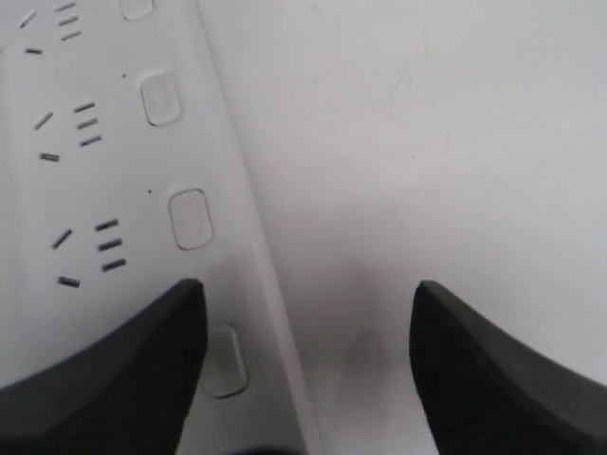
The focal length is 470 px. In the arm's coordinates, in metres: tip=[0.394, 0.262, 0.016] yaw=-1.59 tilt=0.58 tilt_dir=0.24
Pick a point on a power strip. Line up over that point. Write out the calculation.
Power strip: at (129, 198)
Where the gripper would land: (322, 332)
Error right in the picture ≈ -0.057 m
Error up in the picture ≈ 0.040 m
Picture right, in the arm's axes = (cos(yaw), sin(yaw)) = (cos(-1.59), sin(-1.59)) = (-0.019, -1.000)
Picture up, in the arm's axes = (-sin(yaw), cos(yaw)) = (1.000, -0.019)
Move = error right × picture right + error up × picture up = -0.057 × (-0.019, -1.000) + 0.040 × (1.000, -0.019) = (0.041, 0.056) m
Goal = tip + move = (0.394, 0.262) + (0.041, 0.056) = (0.435, 0.318) m
Distance to move = √(0.041² + 0.056²) = 0.069 m
Lined up already (within 0.02 m)? 0.069 ≥ 0.02, so no
